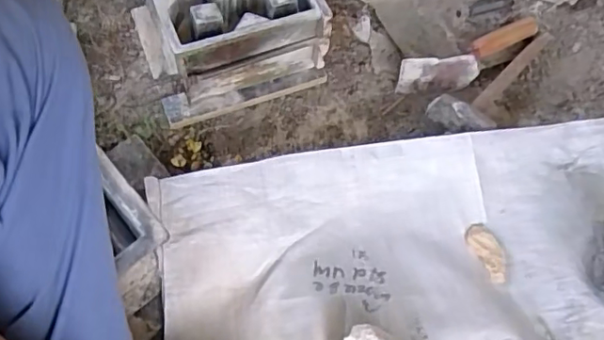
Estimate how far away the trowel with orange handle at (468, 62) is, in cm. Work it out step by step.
Edges: (397, 82), (536, 34)
True span ~ 23.1 cm
Span in the image = sqrt((536 - 397)**2 + (82 - 34)**2) = 147 px
Focal length ~ 550 px
Depth = focal length * true span / span in the image = 550 * 23.1 / 147 = 86.4 cm
